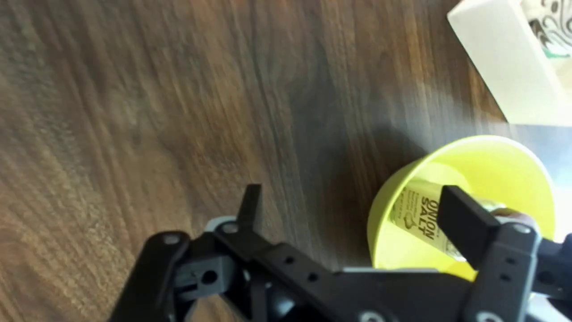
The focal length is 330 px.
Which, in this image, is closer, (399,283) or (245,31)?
(399,283)

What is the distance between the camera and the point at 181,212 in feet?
0.867

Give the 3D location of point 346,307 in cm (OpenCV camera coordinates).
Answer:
(1.3, 3.2, 7.2)

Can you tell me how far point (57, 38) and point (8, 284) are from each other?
0.592 ft

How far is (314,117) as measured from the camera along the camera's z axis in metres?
0.284

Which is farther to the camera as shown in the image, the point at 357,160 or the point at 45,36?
the point at 357,160

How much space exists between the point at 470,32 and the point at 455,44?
0.017m

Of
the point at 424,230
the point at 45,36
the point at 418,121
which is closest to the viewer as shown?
the point at 45,36

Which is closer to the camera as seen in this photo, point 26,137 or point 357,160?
point 26,137

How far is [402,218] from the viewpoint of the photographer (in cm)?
29.1

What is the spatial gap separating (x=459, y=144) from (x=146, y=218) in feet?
0.838

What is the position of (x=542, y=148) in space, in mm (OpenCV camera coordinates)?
(281, -16, 364)

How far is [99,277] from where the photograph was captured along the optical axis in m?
0.255

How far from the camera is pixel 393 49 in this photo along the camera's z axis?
296 mm

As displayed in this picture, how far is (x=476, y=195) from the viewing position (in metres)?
0.336

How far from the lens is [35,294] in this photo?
24.4 cm

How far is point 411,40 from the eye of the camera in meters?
0.300

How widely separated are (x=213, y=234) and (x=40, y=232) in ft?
0.661

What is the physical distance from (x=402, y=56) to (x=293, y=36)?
10.5 centimetres

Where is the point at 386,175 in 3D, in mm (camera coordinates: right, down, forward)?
(94, 12, 313)

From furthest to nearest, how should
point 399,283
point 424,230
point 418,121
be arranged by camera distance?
point 418,121
point 424,230
point 399,283

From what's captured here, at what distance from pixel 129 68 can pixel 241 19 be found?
91 millimetres

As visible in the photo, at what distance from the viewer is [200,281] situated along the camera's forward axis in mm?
113
